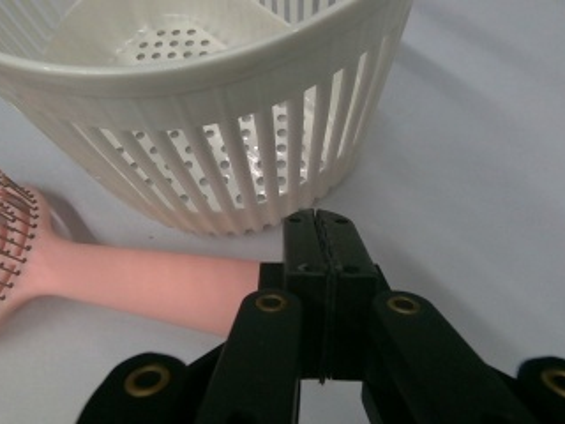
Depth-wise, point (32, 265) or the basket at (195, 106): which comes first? basket at (195, 106)
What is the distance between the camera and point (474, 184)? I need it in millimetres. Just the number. 167
